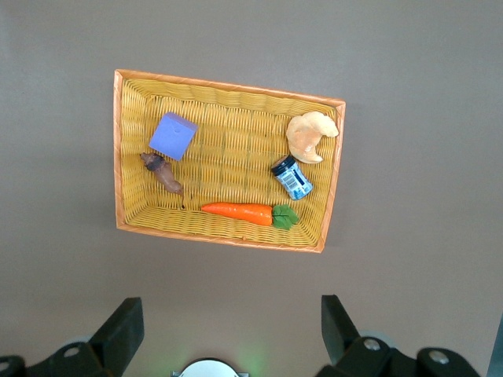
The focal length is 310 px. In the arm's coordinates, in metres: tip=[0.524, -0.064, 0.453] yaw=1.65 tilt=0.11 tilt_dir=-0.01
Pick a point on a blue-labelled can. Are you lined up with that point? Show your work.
Blue-labelled can: pixel (287, 172)
Spot straight below the gripper: (247, 169)
Gap right in the picture ≈ 0.073 m
Gap up in the picture ≈ -0.001 m
Picture right, in the arm's axes = (cos(yaw), sin(yaw)) = (cos(1.65), sin(1.65)) = (-0.079, 0.997)
Picture up, in the arm's axes = (-sin(yaw), cos(yaw)) = (-0.997, -0.079)
Move = gap right × picture right + gap up × picture up = 0.073 × (-0.079, 0.997) + (-0.001) × (-0.997, -0.079) = (-0.005, 0.073) m
New position = tip + move = (0.524, -0.064) + (-0.005, 0.073) = (0.519, 0.009) m
Length of the move = √((-0.005)² + 0.073²) = 0.073 m
Lined up (within 0.02 m)? 0.073 ≥ 0.02, so no
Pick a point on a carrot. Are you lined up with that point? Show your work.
Carrot: pixel (280, 216)
Spot straight below the gripper: (247, 169)
Gap right in the picture ≈ 0.062 m
Gap up in the picture ≈ -0.090 m
Picture right, in the arm's axes = (cos(yaw), sin(yaw)) = (cos(1.65), sin(1.65)) = (-0.079, 0.997)
Picture up, in the arm's axes = (-sin(yaw), cos(yaw)) = (-0.997, -0.079)
Move = gap right × picture right + gap up × picture up = 0.062 × (-0.079, 0.997) + (-0.090) × (-0.997, -0.079) = (0.085, 0.069) m
New position = tip + move = (0.524, -0.064) + (0.085, 0.069) = (0.609, 0.005) m
Length of the move = √(0.085² + 0.069²) = 0.109 m
Lined up (within 0.02 m)? 0.109 ≥ 0.02, so no
